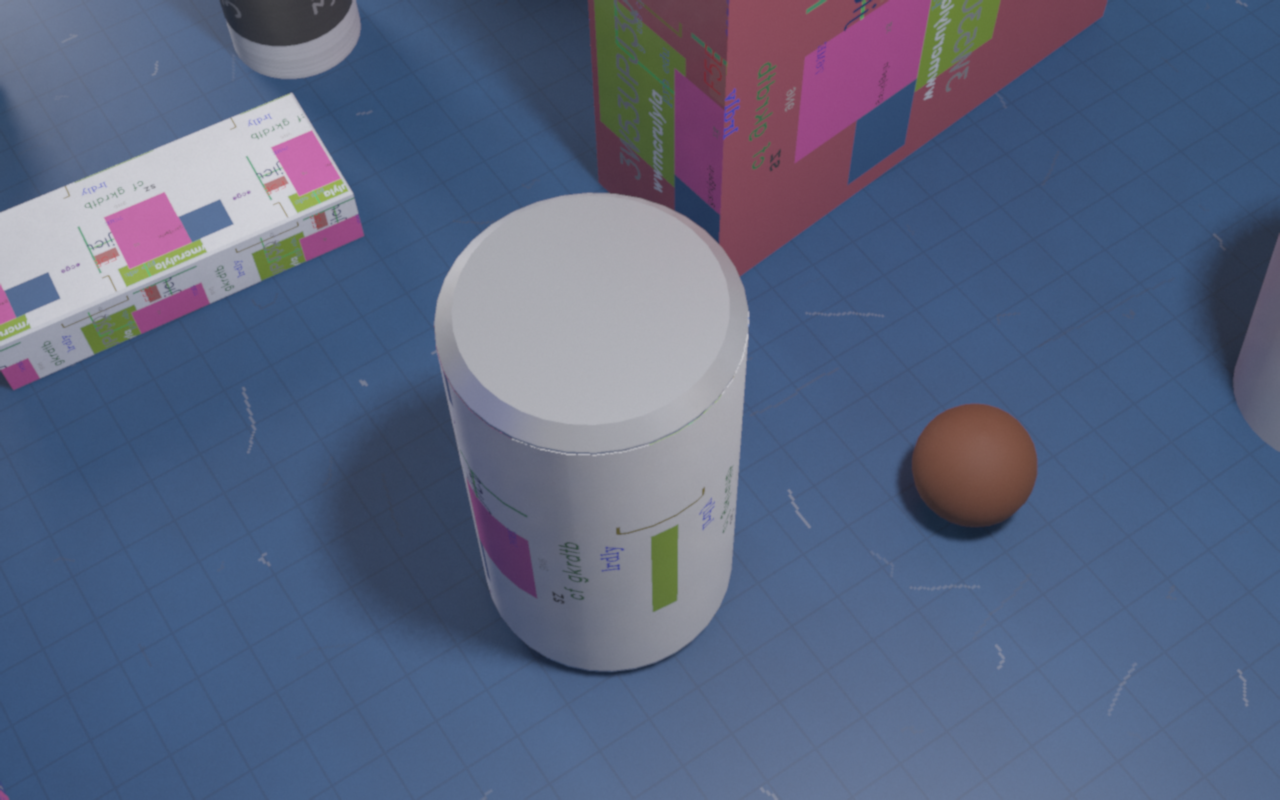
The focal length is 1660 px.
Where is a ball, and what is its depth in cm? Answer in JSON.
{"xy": [974, 465], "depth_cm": 42.8}
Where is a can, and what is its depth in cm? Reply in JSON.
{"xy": [598, 422], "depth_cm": 33.0}
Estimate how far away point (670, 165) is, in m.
0.470
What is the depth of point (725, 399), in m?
0.343
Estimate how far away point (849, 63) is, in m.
0.454
